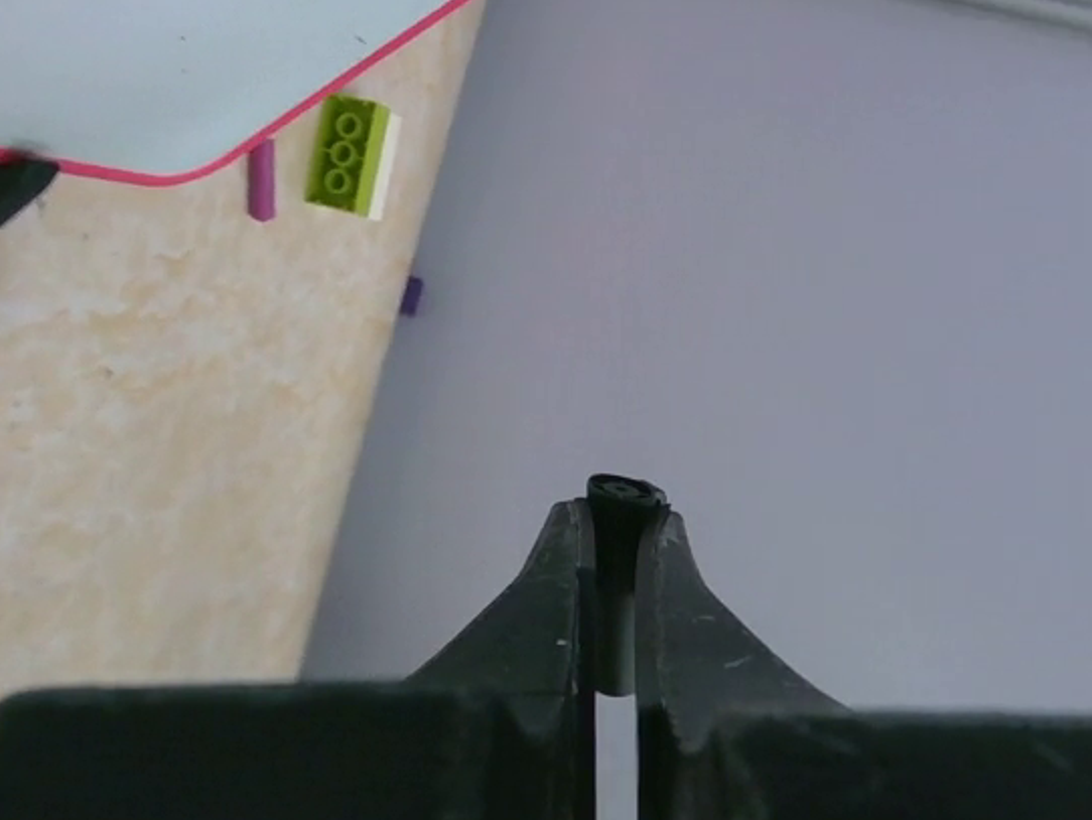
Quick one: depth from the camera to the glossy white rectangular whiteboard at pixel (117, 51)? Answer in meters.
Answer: 0.245
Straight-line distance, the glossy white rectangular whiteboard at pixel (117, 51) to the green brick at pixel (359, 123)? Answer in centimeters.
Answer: 25.5
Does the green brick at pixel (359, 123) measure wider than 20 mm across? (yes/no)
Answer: Yes
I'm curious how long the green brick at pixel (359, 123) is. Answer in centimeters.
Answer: 6.2
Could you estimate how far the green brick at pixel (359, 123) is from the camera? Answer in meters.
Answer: 0.492
